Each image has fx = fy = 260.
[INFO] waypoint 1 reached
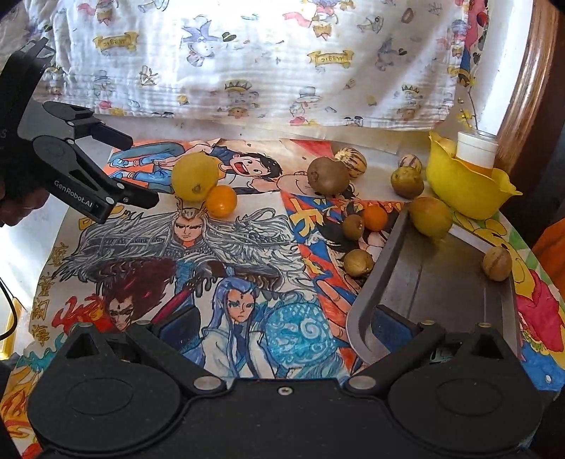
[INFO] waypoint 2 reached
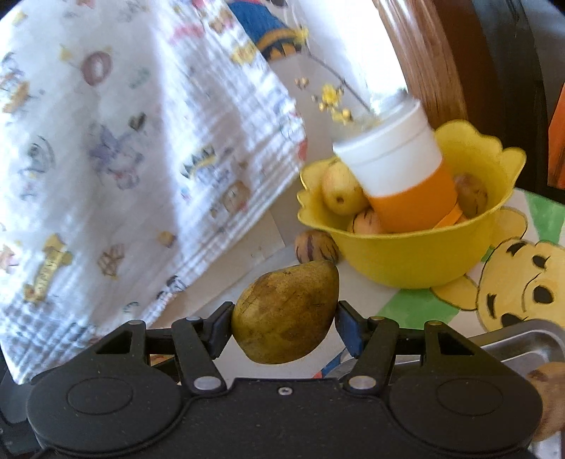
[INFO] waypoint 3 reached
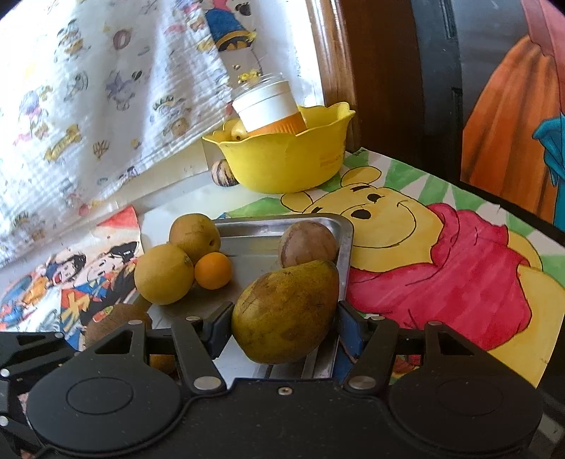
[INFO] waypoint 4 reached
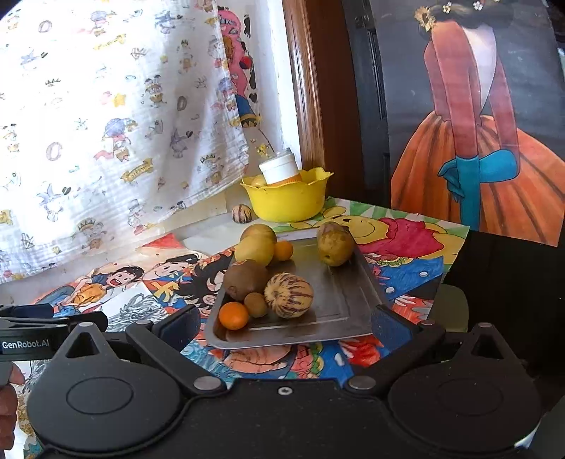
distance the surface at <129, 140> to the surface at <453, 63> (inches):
32.6
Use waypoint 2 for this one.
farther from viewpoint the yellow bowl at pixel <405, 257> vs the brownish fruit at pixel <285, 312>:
yellow bowl
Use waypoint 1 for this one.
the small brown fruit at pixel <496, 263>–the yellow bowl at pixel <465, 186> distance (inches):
6.1
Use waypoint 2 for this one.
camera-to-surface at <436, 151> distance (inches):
6.7
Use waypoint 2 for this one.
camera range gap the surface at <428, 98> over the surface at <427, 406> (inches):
8.4
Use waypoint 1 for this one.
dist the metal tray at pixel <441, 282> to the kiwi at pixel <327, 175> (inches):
7.7
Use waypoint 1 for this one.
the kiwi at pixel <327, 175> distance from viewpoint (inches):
13.0
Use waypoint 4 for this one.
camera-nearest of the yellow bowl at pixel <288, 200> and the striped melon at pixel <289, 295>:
striped melon
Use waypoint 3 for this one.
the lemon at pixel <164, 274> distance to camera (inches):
8.1
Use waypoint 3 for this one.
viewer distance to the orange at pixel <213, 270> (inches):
8.8
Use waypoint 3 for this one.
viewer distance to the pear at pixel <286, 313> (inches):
4.5
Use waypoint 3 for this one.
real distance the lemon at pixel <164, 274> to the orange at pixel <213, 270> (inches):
1.7
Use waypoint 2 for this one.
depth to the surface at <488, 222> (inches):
6.0
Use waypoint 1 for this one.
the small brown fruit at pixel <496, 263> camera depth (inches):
10.6
